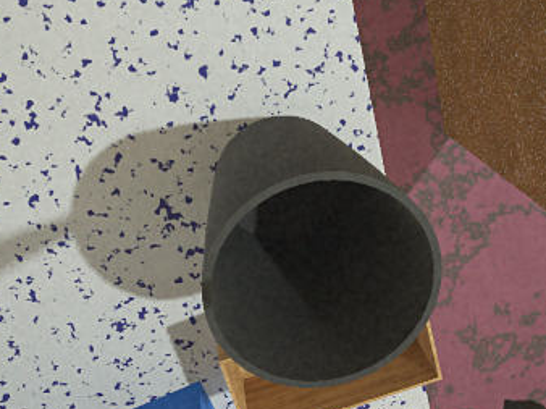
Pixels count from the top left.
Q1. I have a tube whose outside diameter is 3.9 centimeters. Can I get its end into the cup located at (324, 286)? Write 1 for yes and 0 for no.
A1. 1

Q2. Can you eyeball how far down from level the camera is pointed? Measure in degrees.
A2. 66

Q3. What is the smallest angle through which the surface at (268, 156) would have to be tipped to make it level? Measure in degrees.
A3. 85

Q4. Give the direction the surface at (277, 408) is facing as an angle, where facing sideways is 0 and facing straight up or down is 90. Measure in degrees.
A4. 0

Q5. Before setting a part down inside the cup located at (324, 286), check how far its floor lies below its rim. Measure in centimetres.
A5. 10.2

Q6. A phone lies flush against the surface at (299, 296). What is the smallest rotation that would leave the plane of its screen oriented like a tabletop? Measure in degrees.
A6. 85

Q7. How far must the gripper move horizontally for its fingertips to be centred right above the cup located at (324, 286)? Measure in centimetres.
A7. 3.6

